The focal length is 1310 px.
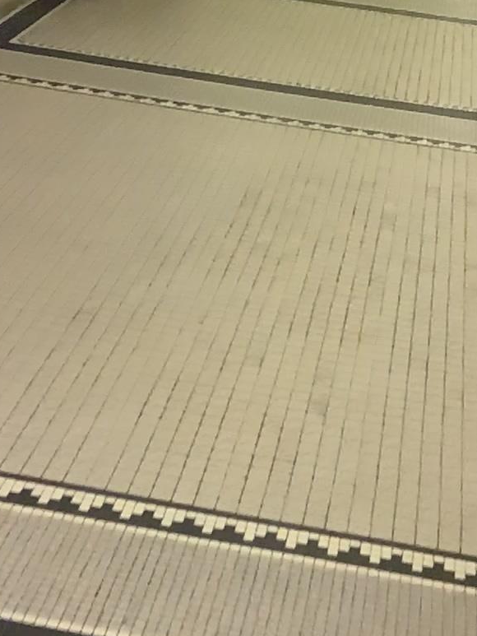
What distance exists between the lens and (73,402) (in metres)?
2.84

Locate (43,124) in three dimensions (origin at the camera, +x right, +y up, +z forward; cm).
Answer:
(-67, 66, 449)

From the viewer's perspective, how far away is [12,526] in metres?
2.42

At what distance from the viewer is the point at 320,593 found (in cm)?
234

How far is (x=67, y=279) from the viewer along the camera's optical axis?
341 cm

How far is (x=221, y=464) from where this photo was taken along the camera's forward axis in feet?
8.80

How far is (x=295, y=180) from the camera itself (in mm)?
4275

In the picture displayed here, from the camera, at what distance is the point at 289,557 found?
2431 mm

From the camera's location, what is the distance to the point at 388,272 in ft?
12.0

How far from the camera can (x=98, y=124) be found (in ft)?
14.9
